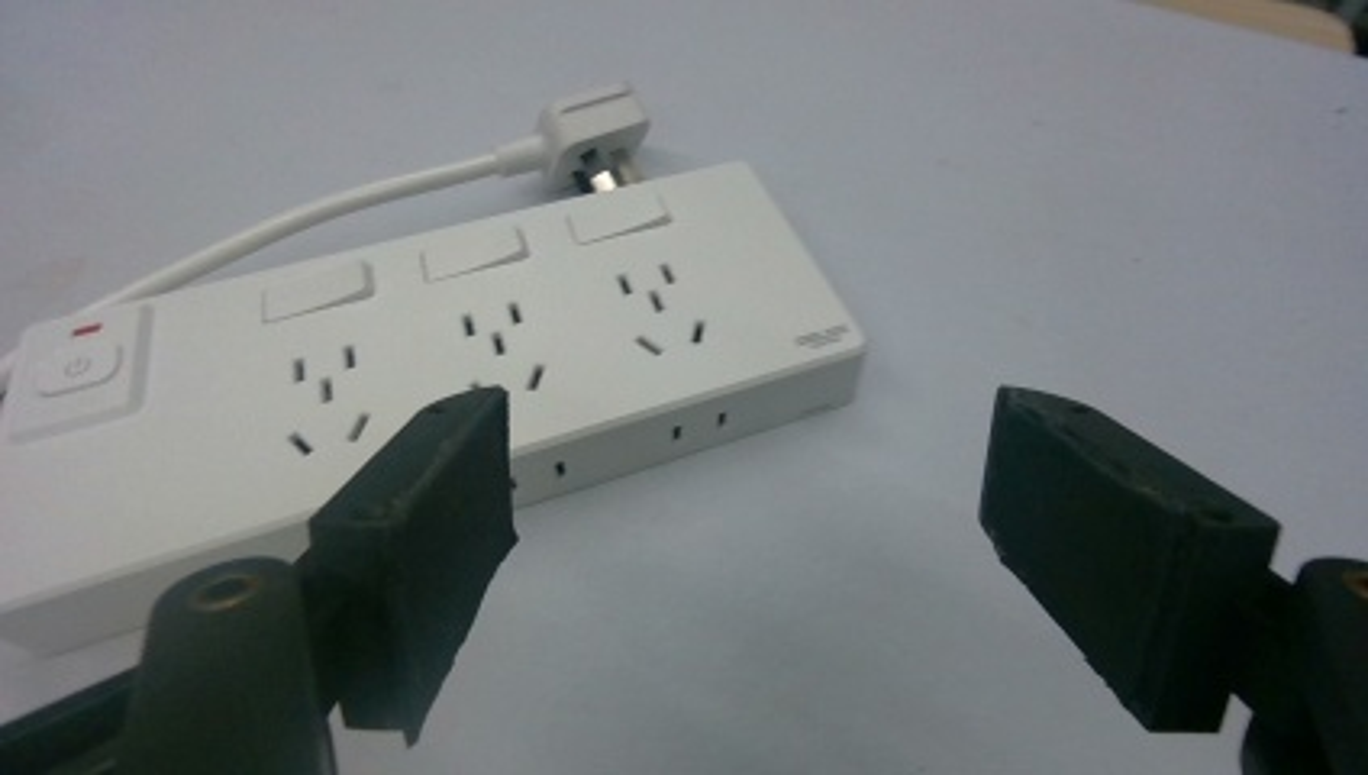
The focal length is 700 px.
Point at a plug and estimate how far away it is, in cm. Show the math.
Position in the image: (582, 146)
Opposite edges: (503, 164), (647, 128)
Span in the image = sqrt((647 - 503)^2 + (164 - 128)^2) = 148 px
Actual span ≈ 5.1 cm
Depth = focal length * actual span / span in the image = 700 * 5.1 / 148 = 24.1 cm
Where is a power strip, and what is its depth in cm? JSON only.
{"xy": [633, 301], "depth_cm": 19.5}
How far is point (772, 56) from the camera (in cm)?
31.5
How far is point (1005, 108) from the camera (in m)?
0.292
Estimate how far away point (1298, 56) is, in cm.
31.9
